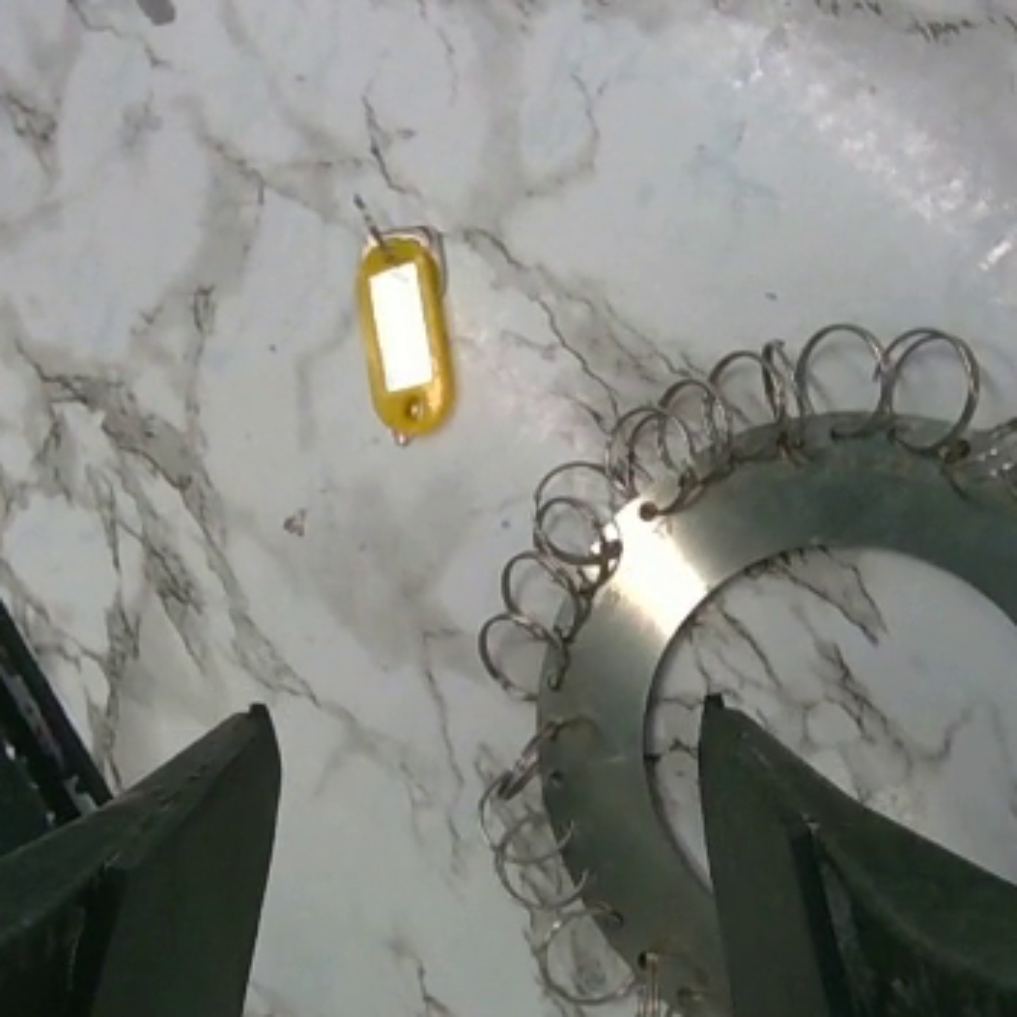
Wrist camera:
Q: Guess how far the yellow-tagged key at (398,276) is from the lens.
A: Approximately 28.2 cm
Q: length the yellow-tagged key at (398,276) please
A: Approximately 5.1 cm
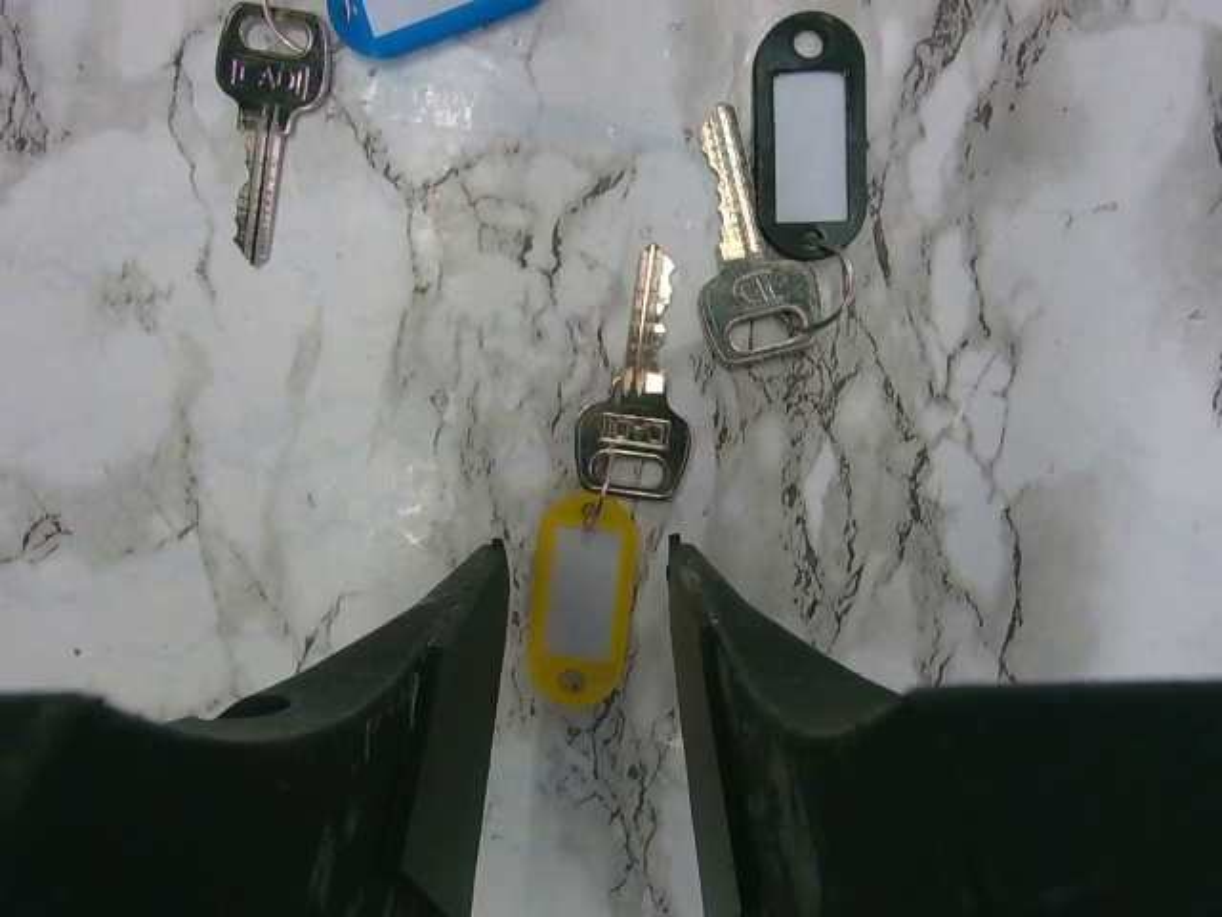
Q: Guess how far the yellow-tagged key at (583,587) is from the lens.
A: Approximately 16.7 cm
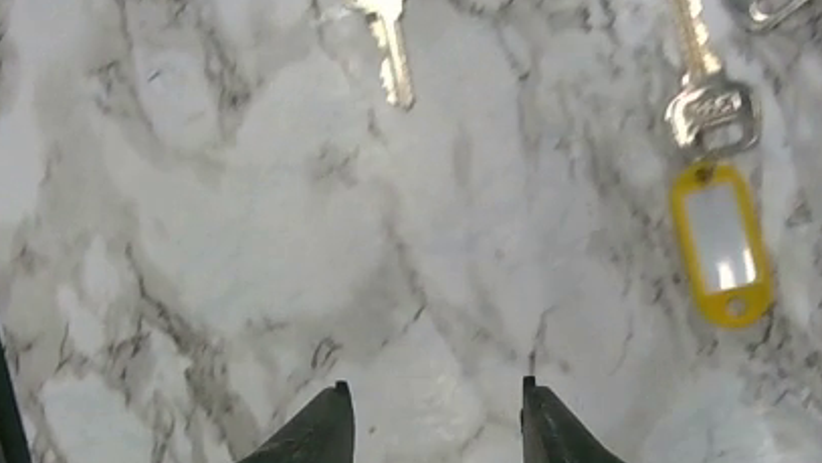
Q: Guess how far the yellow-tagged key at (720,239) is from the lens.
A: Approximately 22.9 cm
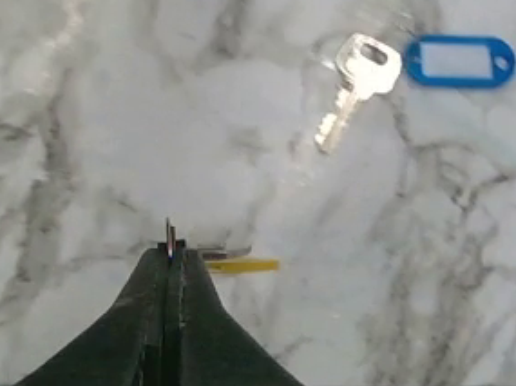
Q: Guess how far the blue-tagged key at (437,60) is from the lens.
A: Approximately 29.8 cm
